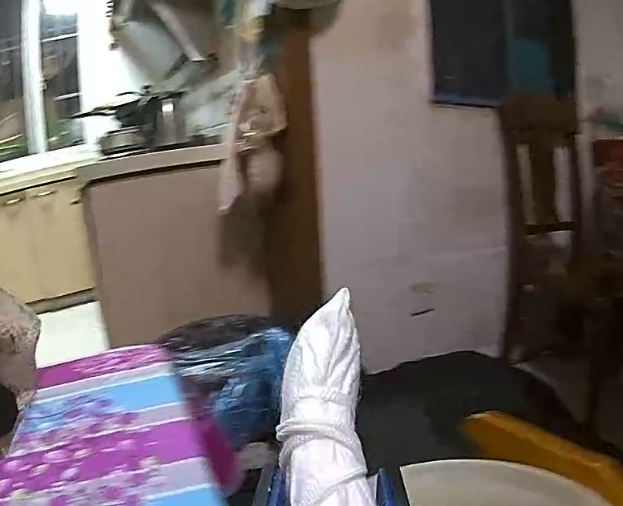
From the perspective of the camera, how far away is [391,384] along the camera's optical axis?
4.134 feet

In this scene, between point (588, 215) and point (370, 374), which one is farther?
point (588, 215)

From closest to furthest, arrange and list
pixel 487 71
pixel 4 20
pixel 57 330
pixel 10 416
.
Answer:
pixel 10 416
pixel 487 71
pixel 57 330
pixel 4 20

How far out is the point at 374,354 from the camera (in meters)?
1.408

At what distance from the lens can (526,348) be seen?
1.596 meters

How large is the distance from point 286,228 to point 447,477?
3.324ft

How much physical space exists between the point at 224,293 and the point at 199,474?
3.595ft

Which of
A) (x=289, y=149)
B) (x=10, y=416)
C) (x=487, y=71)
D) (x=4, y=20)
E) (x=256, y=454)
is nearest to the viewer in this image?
(x=10, y=416)

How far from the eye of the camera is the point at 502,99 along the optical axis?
1.466 meters

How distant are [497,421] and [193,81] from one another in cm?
210.7

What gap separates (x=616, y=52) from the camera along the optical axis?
5.157 ft

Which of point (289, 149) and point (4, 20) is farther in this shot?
point (4, 20)

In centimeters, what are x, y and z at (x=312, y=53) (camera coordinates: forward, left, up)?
(115.2, 0.2, 49.9)

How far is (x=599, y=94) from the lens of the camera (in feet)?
5.269

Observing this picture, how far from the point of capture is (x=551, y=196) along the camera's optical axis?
1.513m

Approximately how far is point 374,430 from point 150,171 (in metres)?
0.913

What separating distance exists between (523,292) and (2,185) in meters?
2.717

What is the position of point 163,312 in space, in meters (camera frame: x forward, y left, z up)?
(1.420, 0.441, -0.166)

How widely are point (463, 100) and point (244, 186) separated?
0.681 m

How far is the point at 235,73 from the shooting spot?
165.2cm

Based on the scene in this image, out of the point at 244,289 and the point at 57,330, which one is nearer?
the point at 244,289

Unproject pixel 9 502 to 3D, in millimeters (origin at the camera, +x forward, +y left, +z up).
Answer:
(359, 294, -219)

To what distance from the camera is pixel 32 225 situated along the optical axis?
8.396 ft
